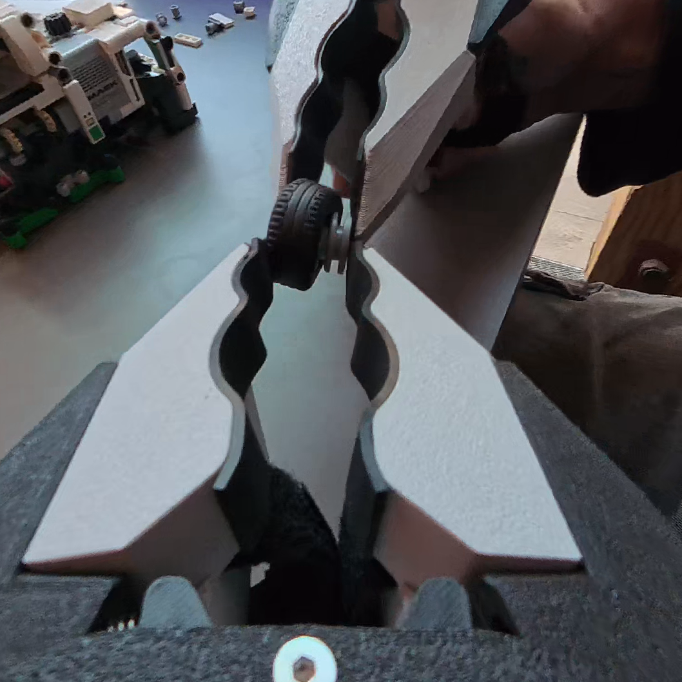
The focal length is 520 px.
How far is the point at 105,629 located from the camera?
58 mm

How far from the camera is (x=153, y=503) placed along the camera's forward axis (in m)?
0.07

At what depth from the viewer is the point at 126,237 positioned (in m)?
0.26

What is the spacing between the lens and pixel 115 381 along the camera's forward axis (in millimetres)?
89

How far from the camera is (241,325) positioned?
0.10 meters

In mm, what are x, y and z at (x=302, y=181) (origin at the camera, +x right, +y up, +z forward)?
(-11, 44, 140)

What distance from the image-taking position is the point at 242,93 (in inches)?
13.10

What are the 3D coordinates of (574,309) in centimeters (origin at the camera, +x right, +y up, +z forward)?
(17.1, 2.5, 39.5)

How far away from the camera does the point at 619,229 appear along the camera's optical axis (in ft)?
3.07

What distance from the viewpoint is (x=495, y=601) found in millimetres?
64

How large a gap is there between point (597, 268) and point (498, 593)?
1.08m

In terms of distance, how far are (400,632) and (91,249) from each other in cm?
25.4

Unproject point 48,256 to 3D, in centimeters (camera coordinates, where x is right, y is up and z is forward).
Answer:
(-15.1, 4.4, 25.5)

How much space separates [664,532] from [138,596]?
67 millimetres

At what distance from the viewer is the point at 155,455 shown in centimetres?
7.6
